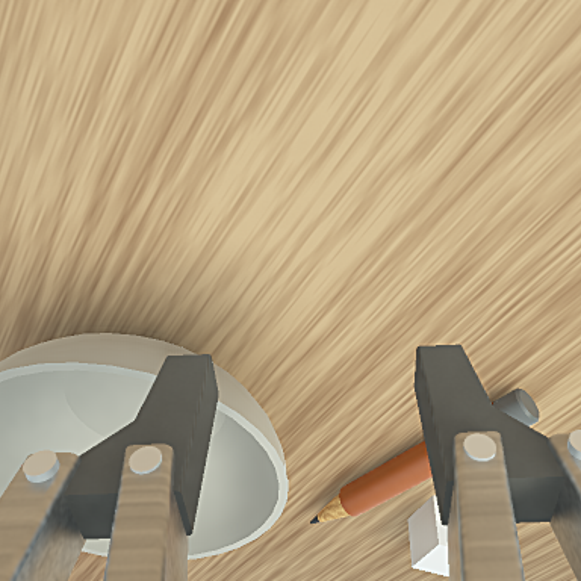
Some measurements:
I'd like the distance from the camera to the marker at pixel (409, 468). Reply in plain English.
22.5 centimeters, roughly.
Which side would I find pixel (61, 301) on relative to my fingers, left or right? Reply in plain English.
Left, judging by the image.
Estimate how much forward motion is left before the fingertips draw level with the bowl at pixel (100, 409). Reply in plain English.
About 7.4 centimeters.
